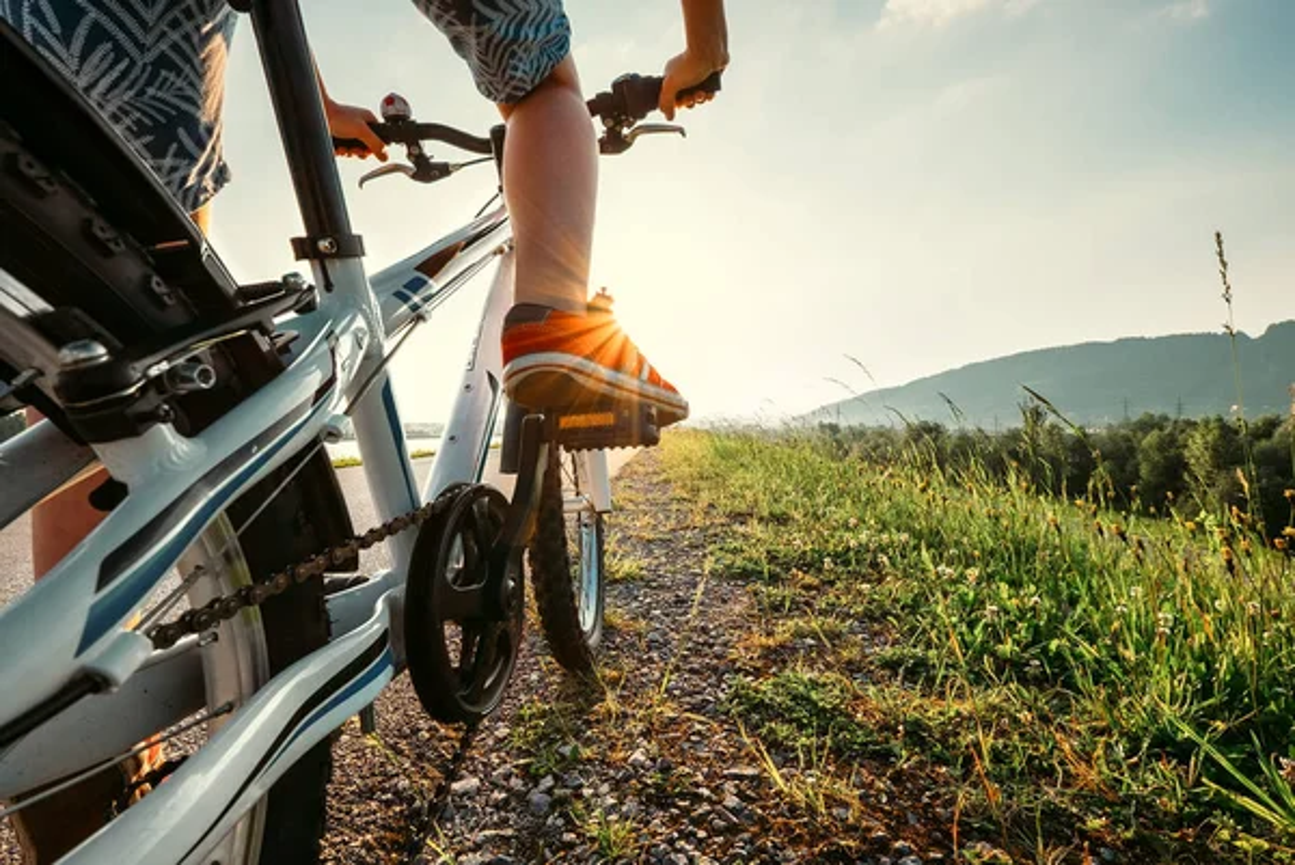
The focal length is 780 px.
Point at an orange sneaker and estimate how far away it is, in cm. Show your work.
Location: (581, 363)
Edge pixels: (503, 337), (687, 402)
Size in the image = √((687 - 503)² + (402 - 337)²) = 195 px
True size ≈ 17.2 cm
Distance from the camera = focal length · true size / size in the image = 780 · 17.2 / 195 = 68.8 cm
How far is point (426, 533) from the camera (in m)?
0.586
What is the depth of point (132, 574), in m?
0.342
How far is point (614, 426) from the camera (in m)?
0.778
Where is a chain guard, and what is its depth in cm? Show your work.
Location: (462, 609)
Edge pixels: (456, 721), (467, 486)
Size in the image = √((467 - 456)² + (721 - 486)²) = 235 px
True size ≈ 18.4 cm
Distance from the camera = focal length · true size / size in the image = 780 · 18.4 / 235 = 61.1 cm
